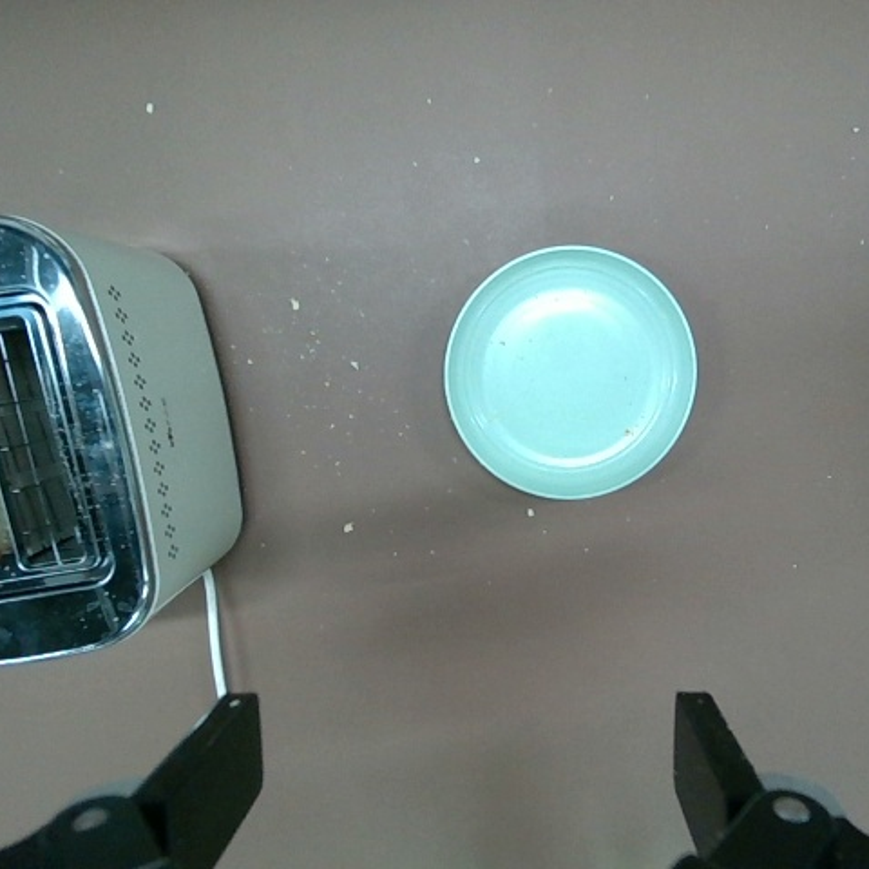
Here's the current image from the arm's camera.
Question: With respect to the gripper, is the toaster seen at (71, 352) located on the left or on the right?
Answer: left

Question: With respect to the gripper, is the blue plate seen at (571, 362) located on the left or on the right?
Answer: right

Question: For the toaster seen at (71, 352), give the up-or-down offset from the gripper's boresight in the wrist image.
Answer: 9.2 cm up

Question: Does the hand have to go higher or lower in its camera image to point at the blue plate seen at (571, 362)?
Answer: up

